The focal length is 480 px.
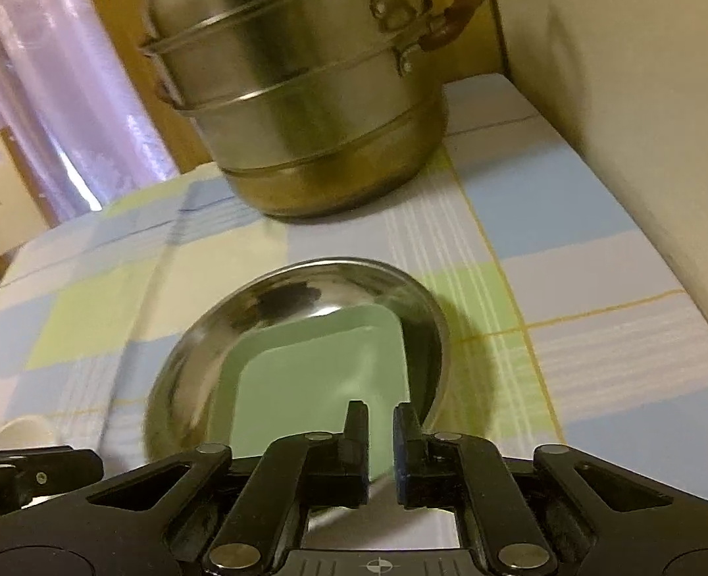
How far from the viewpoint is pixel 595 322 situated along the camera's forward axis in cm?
29.0

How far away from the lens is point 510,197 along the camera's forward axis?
40.8 centimetres

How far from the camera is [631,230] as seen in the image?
0.335 m

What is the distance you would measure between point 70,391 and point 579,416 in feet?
1.451

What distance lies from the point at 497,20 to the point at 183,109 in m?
0.423

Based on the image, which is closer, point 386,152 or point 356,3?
point 356,3

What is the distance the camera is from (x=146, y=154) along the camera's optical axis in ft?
5.142

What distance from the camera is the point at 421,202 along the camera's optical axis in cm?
44.6

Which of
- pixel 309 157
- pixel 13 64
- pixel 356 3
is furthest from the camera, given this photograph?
pixel 13 64

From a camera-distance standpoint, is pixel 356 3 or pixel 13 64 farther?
pixel 13 64

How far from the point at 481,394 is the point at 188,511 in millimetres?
239

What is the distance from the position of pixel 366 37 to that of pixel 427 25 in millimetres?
64

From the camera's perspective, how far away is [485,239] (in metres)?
0.381

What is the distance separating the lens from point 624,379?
254 millimetres

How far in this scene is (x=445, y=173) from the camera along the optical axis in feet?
1.539

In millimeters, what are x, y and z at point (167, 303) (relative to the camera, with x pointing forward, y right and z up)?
(467, -186, -15)

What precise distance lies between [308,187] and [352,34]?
143 mm

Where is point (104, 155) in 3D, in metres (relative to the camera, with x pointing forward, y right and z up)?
(1.567, -0.900, 0.478)

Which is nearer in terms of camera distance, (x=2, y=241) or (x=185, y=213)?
(x=185, y=213)

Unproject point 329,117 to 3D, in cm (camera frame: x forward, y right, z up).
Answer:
(39.4, -2.1, 14.2)

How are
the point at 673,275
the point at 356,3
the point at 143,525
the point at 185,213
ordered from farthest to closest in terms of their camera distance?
the point at 185,213, the point at 356,3, the point at 673,275, the point at 143,525

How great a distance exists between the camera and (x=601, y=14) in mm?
296

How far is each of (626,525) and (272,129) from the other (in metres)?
0.399
